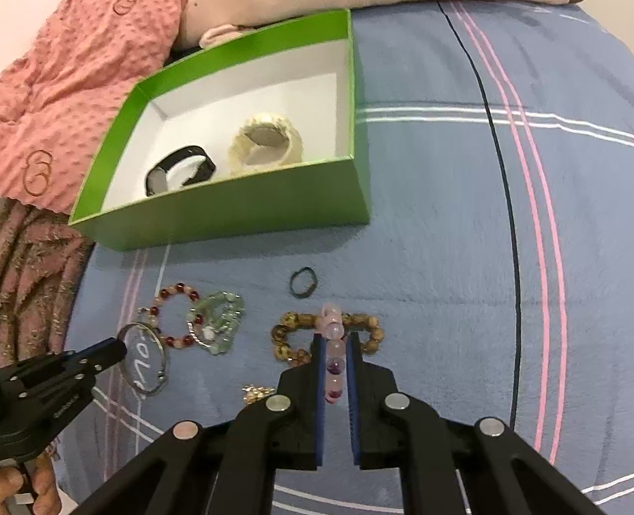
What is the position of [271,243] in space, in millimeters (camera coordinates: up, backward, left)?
(11, -234, 35)

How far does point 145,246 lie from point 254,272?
136 mm

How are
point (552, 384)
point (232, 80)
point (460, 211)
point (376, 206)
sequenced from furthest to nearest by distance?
point (232, 80) > point (376, 206) > point (460, 211) > point (552, 384)

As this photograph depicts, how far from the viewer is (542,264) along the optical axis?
168 millimetres

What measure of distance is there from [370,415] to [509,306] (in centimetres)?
14.3

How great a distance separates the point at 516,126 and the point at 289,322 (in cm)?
25.2

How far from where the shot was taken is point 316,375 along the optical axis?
0.308 feet

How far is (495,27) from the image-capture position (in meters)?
0.271

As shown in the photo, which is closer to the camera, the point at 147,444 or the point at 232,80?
the point at 147,444

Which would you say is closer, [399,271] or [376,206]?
[399,271]

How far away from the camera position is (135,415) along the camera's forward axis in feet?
0.702

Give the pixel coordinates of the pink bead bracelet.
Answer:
(334,343)

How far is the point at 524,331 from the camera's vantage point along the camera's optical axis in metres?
0.158

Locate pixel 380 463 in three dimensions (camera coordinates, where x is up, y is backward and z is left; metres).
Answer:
(-0.052, -0.064, -0.015)

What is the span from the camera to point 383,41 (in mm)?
299

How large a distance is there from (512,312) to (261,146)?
9.77 inches

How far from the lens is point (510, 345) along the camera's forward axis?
0.158 meters

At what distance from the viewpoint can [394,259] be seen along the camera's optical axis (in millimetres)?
202
